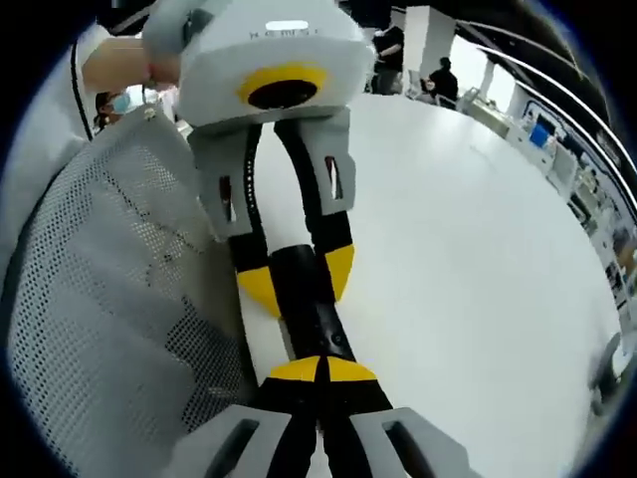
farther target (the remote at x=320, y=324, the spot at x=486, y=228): the spot at x=486, y=228
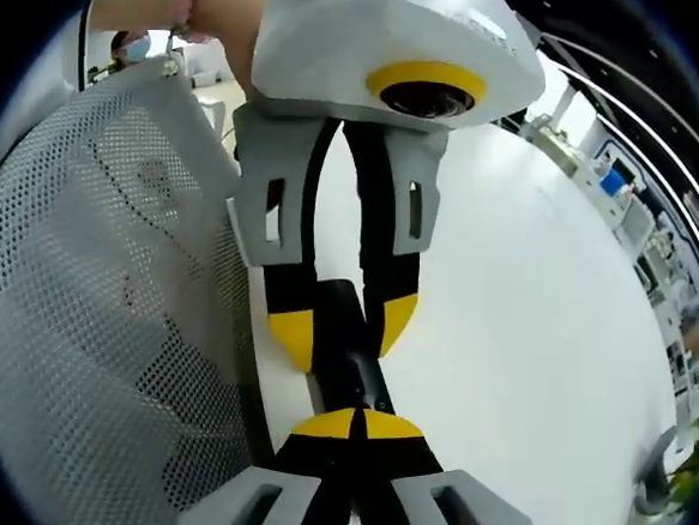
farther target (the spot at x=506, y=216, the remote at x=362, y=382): the spot at x=506, y=216
